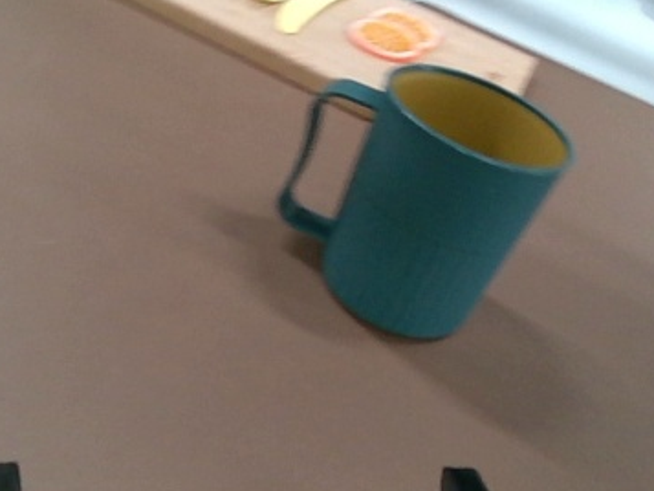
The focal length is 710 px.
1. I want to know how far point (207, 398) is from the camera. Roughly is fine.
0.26m.
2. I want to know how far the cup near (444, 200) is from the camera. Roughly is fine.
0.28m.
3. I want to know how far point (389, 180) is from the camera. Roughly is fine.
0.28m.
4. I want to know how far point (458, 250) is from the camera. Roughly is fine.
0.29m.
